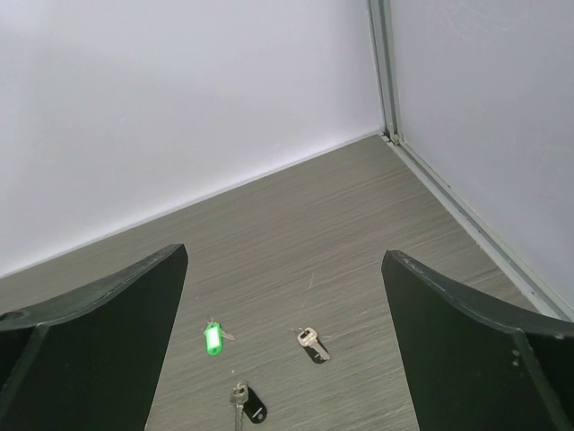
Input: What's the distance between the point at (117, 266) and the point at (370, 141) (cm)? Roughly is fine. Number only.
Output: 56
Input: please estimate depth for the point at (275, 197)
In cm, please. Roughly is fine. Number only.
Output: 68
Input: How far off is the point at (117, 266) from whoever took this picture (cm)? Roughly is fine. Number only.
Output: 68
Input: What's the camera's distance to the point at (286, 83) (cm)? Roughly is fine. Number only.
Output: 68
Input: Report the depth value at the point at (322, 200). In cm, please. Roughly is fine. Number only.
Output: 63
Input: Tell me the distance from the camera to the point at (370, 141). In cm, please. Roughly is fine. Number only.
Output: 72
